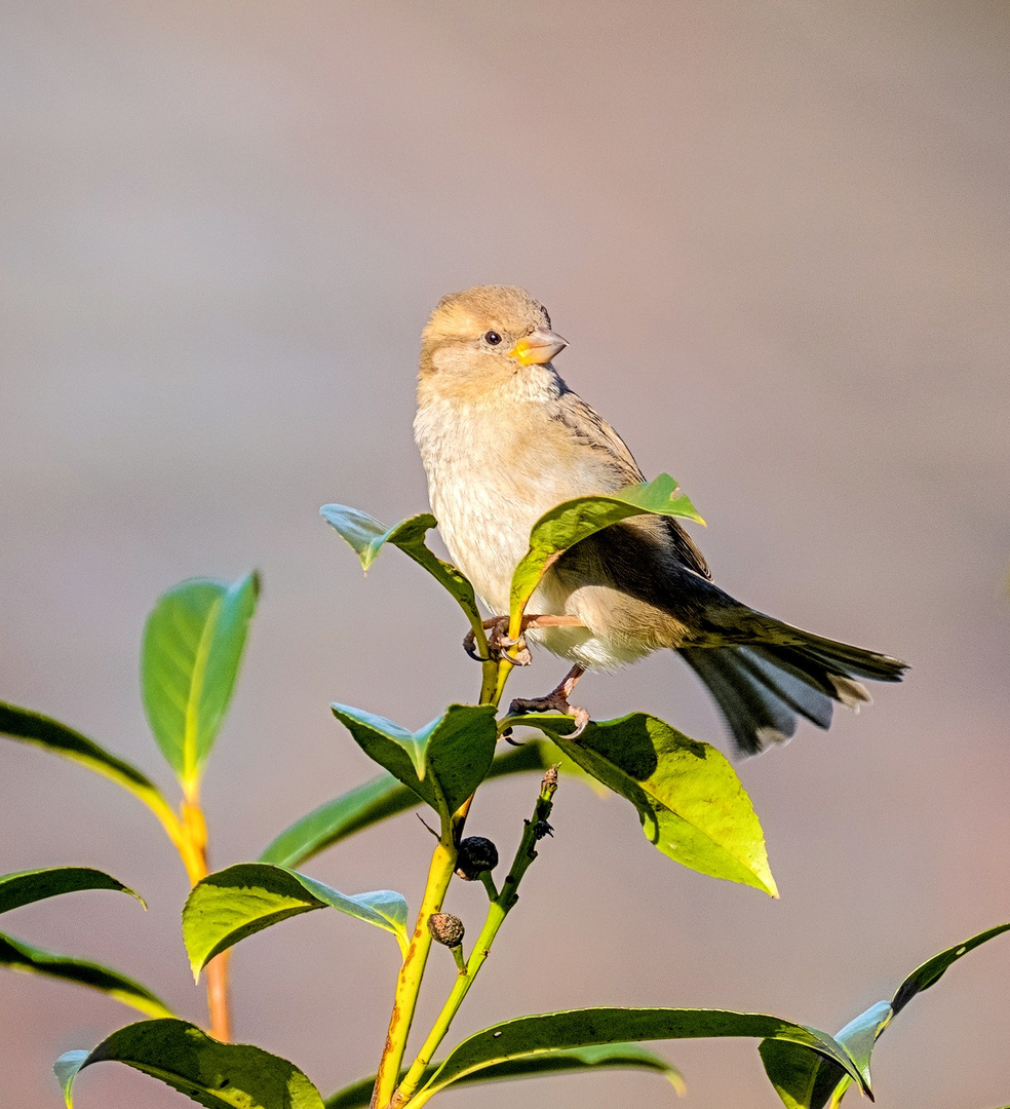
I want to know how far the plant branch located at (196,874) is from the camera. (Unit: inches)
Approximately 16.2 in.
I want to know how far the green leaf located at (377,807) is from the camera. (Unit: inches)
Approximately 16.5 in.
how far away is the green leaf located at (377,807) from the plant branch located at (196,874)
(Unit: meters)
Looks like 0.042 m.
